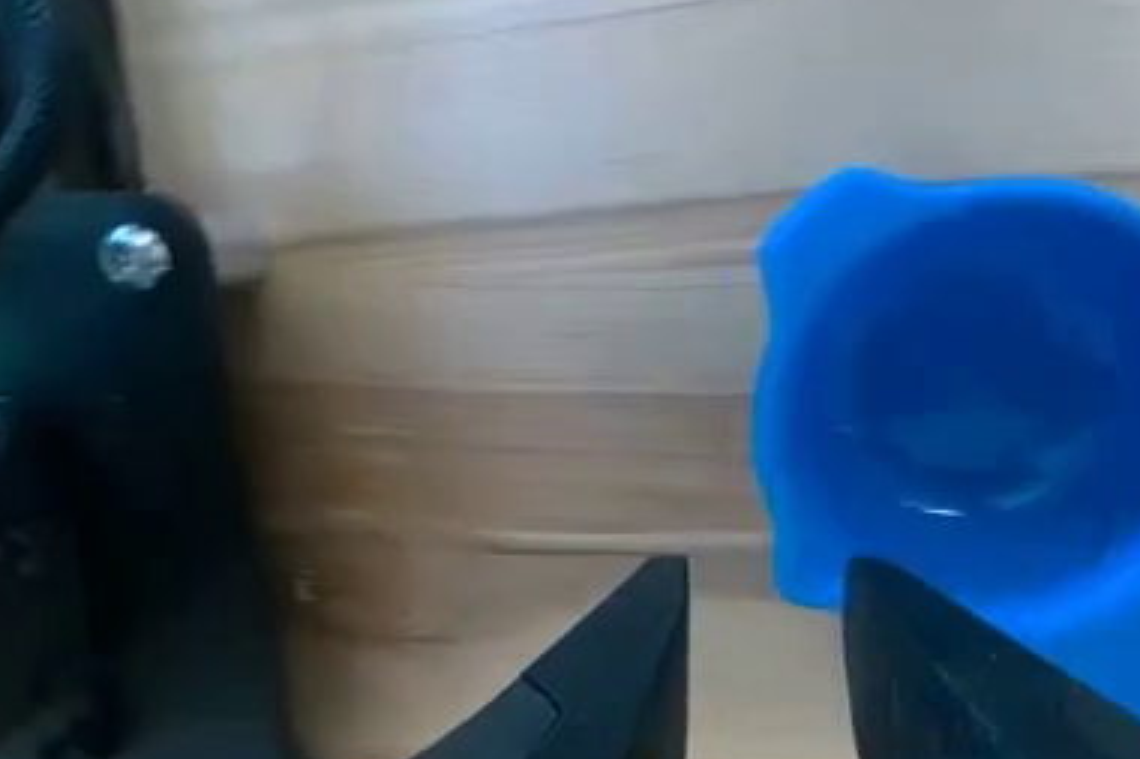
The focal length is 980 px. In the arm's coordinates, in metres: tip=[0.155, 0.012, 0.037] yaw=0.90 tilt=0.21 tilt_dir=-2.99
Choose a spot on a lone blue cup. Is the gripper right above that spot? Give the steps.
Lone blue cup: pixel (1015, 457)
Going straight down, the gripper lands at: (791, 545)
Gap right in the image ≈ 0.032 m
Gap up in the image ≈ 0.008 m
Image right, in the arm's axes = (cos(yaw), sin(yaw)) = (cos(0.90), sin(0.90)) = (0.622, 0.783)
Image up, in the arm's axes = (-sin(yaw), cos(yaw)) = (-0.783, 0.622)
Move = gap right * image right + gap up * image up = 0.032 * (0.622, 0.783) + 0.008 * (-0.783, 0.622) = (0.014, 0.030) m
New position = tip + move = (0.155, 0.012) + (0.014, 0.030) = (0.169, 0.042) m
Length of the move = sqrt(0.014^2 + 0.030^2) = 0.033 m
Lined up (within 0.02 m)? 0.033 >= 0.02, so no
